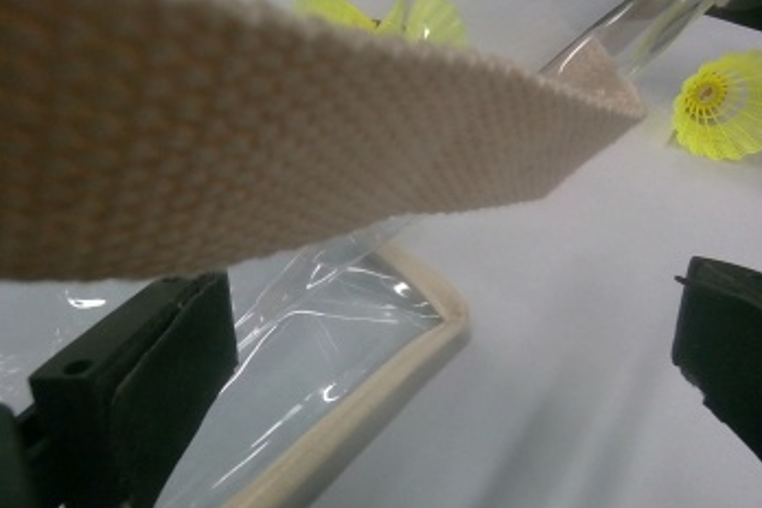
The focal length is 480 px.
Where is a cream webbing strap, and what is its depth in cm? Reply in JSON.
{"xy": [185, 130], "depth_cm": 3.1}
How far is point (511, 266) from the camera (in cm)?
21.0
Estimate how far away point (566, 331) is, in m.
0.19
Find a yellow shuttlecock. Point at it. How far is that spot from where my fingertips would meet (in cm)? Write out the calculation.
Where the fingertips would meet: pixel (446, 279), depth ≈ 11.4 cm
Yellow shuttlecock: pixel (734, 104), depth ≈ 30.8 cm
Forward = object depth − fingertip depth = 30.8 − 11.4 = 19.4 cm
Right of the fingertips ≈ 20.6 cm
Down from the fingertips ≈ -10.2 cm
Straight-line distance = √(forward² + right² + down²) = √(19.4² + 20.6² + (-10.2)²) = 30.1 cm
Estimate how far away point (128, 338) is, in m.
0.06
